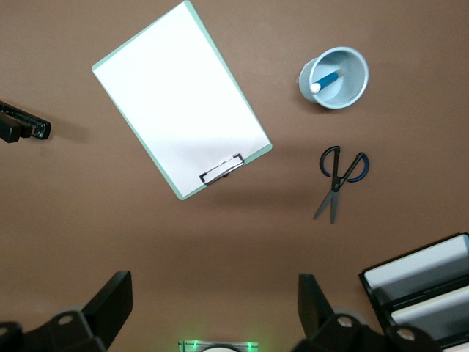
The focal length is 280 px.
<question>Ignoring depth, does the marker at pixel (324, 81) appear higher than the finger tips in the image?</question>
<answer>Yes.</answer>
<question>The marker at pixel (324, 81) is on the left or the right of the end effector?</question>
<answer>right</answer>
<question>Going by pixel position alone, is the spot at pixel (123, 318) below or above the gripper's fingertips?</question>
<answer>In the image, the spot at pixel (123, 318) is below the gripper's fingertips.</answer>
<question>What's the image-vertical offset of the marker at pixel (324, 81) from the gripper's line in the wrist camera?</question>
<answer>Estimate: 0.177 metres up.</answer>
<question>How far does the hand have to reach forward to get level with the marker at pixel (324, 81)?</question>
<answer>Something like 0.305 metres.</answer>
